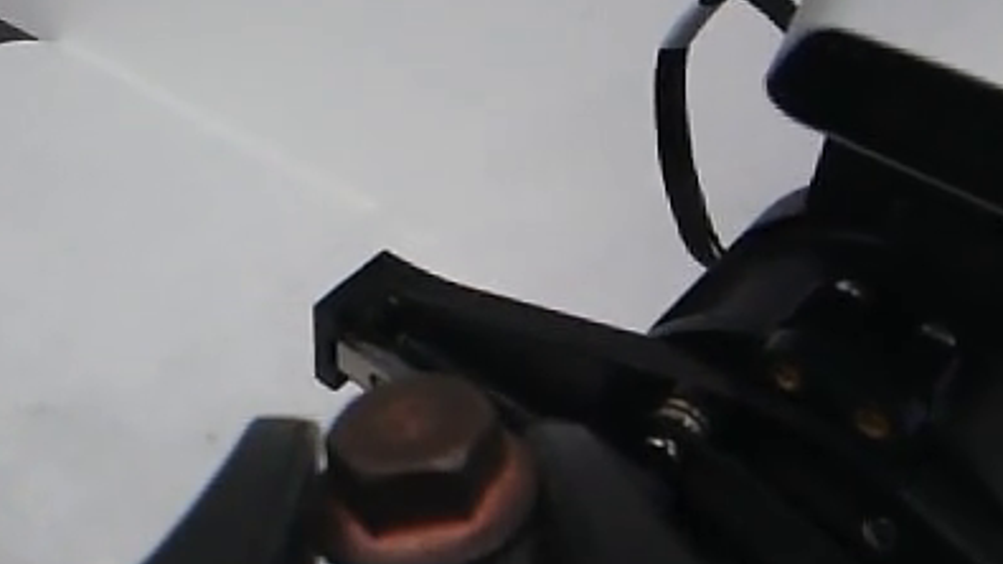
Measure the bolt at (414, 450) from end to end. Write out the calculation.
True size: about 1.4 cm
Opposite edges: (329, 466), (504, 435)
Size in pixels = sqrt((504 - 329)^2 + (466 - 435)^2) = 178 px
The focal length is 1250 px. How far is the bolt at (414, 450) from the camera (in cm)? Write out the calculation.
Distance = focal length * true size / size in pixels = 1250 * 1.4 / 178 = 9.8 cm
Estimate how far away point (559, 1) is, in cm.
72.1
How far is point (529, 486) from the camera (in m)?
0.103
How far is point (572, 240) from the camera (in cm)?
75.5
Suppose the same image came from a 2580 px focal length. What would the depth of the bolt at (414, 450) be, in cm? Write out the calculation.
Distance = focal length * true size / size in pixels = 2580 * 1.4 / 178 = 20.3 cm
